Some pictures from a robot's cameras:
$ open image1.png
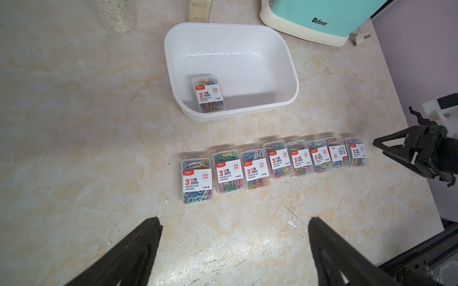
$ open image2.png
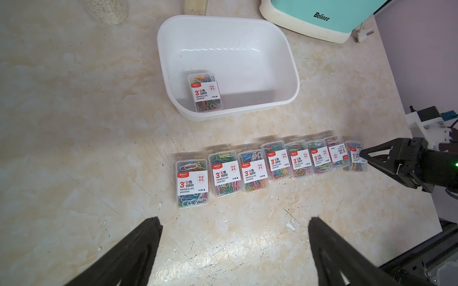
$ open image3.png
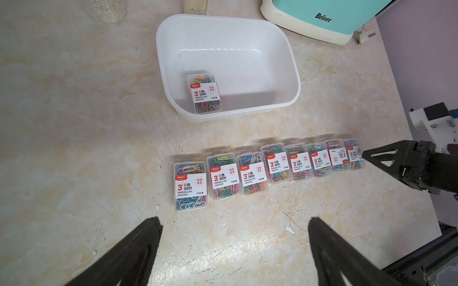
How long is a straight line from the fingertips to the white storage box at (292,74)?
roughly 29.8cm
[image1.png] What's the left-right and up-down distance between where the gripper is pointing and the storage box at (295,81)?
right 12.9cm / up 3.8cm
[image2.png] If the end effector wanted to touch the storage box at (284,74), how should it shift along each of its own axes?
right 11.3cm / up 4.8cm / forward 29.0cm
